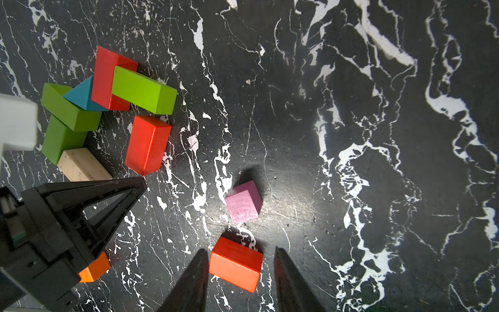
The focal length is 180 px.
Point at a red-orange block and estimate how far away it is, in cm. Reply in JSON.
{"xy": [236, 261], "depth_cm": 19.8}
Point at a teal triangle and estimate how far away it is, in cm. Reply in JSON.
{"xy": [78, 95], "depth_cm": 21.0}
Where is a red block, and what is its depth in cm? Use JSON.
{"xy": [151, 130], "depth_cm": 19.2}
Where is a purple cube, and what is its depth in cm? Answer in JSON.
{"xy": [243, 199], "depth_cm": 18.0}
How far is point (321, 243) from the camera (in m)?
0.20
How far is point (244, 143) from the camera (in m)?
0.20
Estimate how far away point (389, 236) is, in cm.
17.9
